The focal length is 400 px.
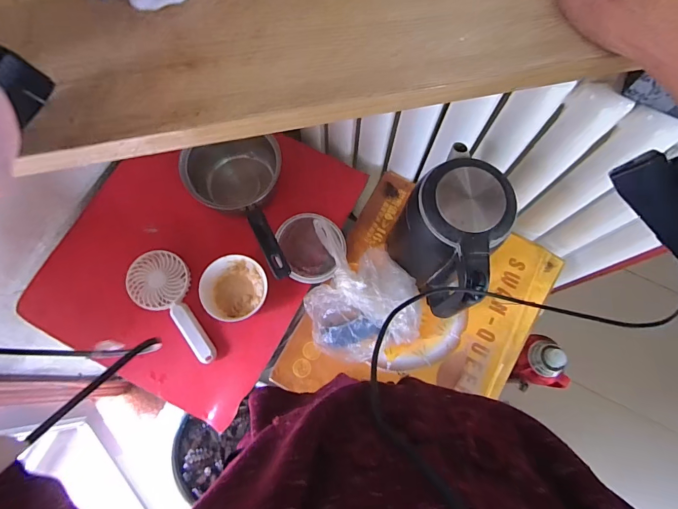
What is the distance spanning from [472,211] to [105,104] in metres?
0.425

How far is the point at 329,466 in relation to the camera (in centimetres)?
21.1

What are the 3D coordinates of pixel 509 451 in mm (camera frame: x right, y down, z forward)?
(100, 116, 232)

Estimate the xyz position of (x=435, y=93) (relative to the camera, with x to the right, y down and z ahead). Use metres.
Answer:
(0.056, -0.094, 0.231)

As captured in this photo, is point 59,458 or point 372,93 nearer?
point 372,93

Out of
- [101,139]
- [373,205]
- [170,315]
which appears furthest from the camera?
[373,205]

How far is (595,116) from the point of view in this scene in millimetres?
499

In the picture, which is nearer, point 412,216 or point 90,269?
point 412,216

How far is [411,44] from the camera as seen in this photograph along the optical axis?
0.236 m

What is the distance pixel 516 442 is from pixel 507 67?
224 millimetres

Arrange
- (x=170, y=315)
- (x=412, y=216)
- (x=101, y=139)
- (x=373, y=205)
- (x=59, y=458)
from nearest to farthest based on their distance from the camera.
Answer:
(x=101, y=139), (x=412, y=216), (x=170, y=315), (x=373, y=205), (x=59, y=458)

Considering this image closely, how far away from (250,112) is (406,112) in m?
0.479

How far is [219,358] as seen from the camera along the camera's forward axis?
0.687m

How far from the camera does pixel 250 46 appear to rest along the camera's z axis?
234mm

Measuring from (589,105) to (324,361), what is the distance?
1.780 feet

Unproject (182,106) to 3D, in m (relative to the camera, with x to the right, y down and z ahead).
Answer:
(-0.088, -0.083, 0.222)

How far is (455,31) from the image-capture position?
239mm

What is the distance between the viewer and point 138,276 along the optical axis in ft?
2.266

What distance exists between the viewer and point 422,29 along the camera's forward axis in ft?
0.783

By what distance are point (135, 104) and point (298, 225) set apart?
0.515m

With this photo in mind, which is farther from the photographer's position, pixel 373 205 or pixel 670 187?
pixel 373 205

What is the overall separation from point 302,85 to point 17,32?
0.552 feet

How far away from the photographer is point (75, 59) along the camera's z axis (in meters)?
0.228
